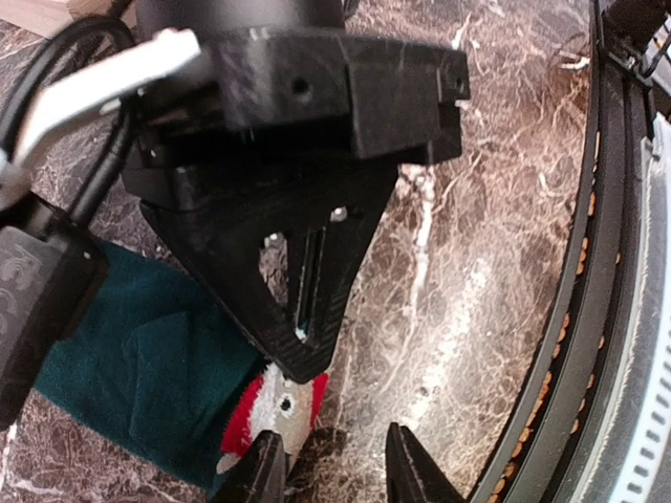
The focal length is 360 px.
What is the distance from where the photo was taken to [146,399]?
0.120 m

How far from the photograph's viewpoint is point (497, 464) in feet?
0.427

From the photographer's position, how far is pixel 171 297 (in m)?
0.143

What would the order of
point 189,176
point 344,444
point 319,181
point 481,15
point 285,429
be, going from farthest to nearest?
point 481,15
point 344,444
point 285,429
point 319,181
point 189,176

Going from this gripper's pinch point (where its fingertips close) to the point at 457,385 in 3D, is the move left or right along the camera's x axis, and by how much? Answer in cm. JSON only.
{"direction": "right", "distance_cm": 5.5}

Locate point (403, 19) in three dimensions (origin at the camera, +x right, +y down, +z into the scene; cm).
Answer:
(5.7, -17.5, 22.7)

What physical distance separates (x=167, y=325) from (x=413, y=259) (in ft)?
0.362

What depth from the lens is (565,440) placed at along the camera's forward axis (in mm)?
134

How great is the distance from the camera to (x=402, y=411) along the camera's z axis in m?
0.138

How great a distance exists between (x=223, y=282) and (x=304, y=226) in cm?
2.4

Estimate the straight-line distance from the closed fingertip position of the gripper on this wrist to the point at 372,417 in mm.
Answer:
51

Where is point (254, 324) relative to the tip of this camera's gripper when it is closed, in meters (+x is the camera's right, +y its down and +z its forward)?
(-0.022, -0.032, 0.005)

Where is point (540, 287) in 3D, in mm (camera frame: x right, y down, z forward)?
(108, 18, 161)

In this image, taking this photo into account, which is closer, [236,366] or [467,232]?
[236,366]

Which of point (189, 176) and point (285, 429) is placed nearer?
point (189, 176)

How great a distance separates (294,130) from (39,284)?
0.058 m

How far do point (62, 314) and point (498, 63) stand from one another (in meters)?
0.284

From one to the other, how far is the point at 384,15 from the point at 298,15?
0.703ft

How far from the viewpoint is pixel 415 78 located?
0.199 feet

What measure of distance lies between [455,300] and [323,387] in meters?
0.071

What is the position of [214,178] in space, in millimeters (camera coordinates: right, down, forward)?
(-22, -15, 68)

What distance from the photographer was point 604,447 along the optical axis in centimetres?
12.9

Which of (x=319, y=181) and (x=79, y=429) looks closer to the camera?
(x=319, y=181)

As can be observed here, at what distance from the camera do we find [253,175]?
0.074 meters

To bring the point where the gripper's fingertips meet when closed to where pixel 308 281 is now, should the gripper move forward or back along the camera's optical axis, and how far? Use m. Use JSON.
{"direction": "forward", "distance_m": 0.027}

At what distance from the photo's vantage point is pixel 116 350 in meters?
0.134

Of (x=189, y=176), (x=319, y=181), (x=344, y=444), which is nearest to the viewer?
(x=189, y=176)
